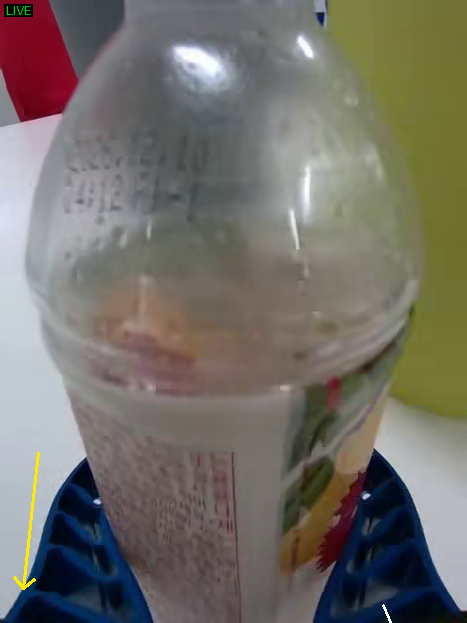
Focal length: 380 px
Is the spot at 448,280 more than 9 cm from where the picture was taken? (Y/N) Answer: Y.
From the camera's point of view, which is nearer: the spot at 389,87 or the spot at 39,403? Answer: The spot at 389,87.
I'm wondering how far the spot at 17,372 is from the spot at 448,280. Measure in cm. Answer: 25.2 cm.
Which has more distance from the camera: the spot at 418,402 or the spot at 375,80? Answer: The spot at 418,402.
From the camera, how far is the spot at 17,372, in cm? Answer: 24.8 cm.
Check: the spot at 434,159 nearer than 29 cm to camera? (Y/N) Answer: Y.
